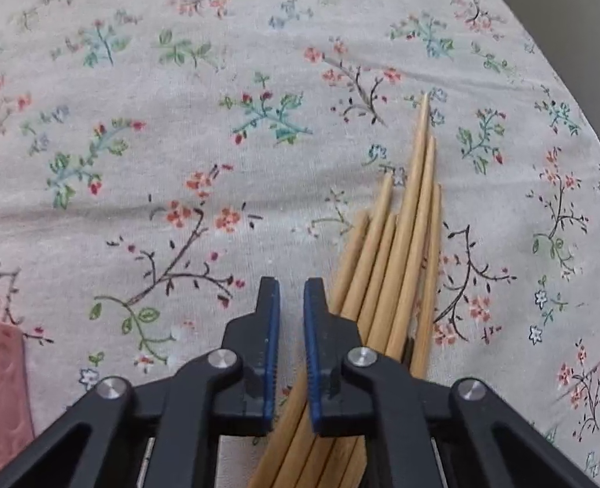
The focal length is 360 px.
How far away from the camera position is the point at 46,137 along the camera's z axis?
0.431 feet

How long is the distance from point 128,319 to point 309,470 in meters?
0.08

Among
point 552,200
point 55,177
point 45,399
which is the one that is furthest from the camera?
point 552,200

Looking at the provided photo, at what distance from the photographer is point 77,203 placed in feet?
0.42

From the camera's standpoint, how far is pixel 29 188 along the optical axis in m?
0.12

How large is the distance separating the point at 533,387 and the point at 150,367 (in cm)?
16.3

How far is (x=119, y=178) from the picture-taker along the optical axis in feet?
0.44

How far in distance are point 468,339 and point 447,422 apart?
7.7 cm

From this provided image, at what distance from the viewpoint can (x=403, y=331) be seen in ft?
0.42

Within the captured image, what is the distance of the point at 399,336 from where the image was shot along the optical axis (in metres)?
0.13

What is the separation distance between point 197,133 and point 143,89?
0.04 metres

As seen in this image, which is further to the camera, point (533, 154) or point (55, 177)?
point (533, 154)

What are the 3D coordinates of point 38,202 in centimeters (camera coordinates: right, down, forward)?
(-11.3, -1.4, 12.3)

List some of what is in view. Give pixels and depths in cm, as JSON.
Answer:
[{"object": "floral tablecloth", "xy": [191, 67], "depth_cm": 15.4}]

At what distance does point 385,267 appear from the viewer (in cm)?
13.8

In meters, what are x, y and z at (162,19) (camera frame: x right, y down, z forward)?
(-0.078, -0.125, 0.161)

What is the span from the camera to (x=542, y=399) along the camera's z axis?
129 millimetres

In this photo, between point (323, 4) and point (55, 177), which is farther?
point (323, 4)
